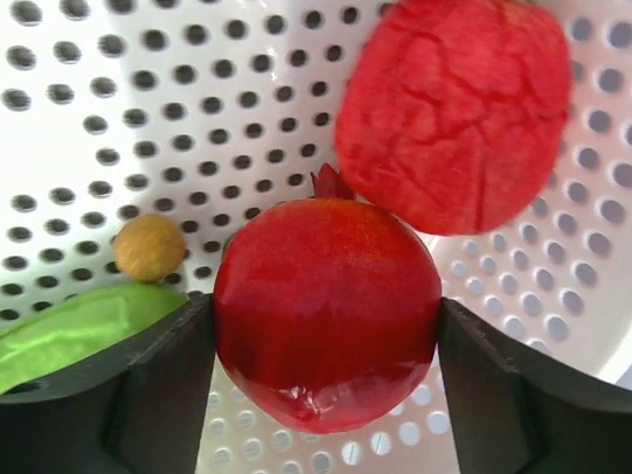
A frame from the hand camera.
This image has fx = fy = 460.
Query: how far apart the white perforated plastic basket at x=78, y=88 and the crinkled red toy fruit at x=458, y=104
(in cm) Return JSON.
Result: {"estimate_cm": 10.9}
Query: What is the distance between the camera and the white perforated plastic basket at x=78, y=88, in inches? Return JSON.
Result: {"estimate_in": 5.3}
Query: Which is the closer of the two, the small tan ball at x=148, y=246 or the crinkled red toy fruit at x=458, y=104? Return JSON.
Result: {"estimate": "crinkled red toy fruit"}
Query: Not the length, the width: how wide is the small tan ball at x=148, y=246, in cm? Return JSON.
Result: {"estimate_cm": 2.4}
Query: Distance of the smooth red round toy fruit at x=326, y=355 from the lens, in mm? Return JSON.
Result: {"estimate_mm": 120}
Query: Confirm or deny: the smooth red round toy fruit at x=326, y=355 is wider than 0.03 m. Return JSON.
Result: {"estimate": true}
